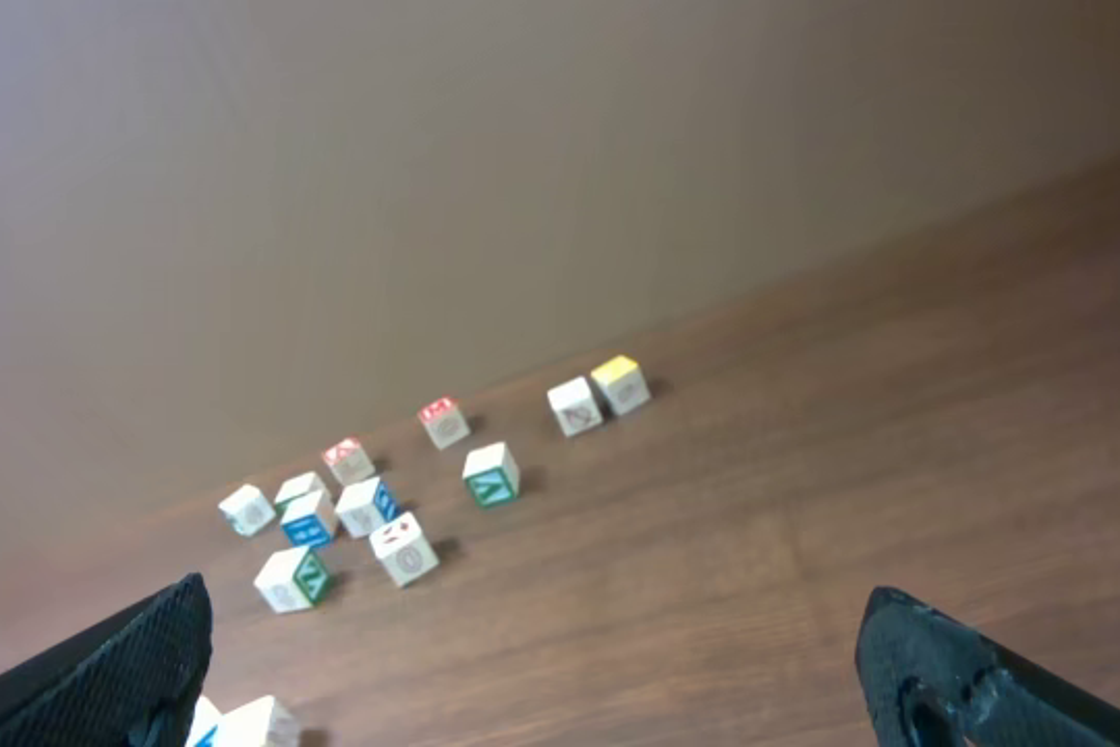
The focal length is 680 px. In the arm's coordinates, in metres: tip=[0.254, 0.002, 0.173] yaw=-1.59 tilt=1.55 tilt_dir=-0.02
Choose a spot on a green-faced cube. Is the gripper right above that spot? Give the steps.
Green-faced cube: pixel (488, 467)
Going straight down, the gripper lands: below the image
Error right in the image ≈ -0.100 m
Error up in the image ≈ 0.317 m
Image right, in the arm's axes = (cos(yaw), sin(yaw)) = (cos(-1.59), sin(-1.59)) = (-0.019, -1.000)
Image up, in the arm's axes = (-sin(yaw), cos(yaw)) = (1.000, -0.019)
Move = error right · image right + error up · image up = -0.100 · (-0.019, -1.000) + 0.317 · (1.000, -0.019) = (0.319, 0.094) m
New position = tip + move = (0.254, 0.002) + (0.319, 0.094) = (0.573, 0.096) m
Distance to move = √(0.319² + 0.094²) = 0.333 m
Lined up (within 0.02 m)? 0.333 ≥ 0.02, so no
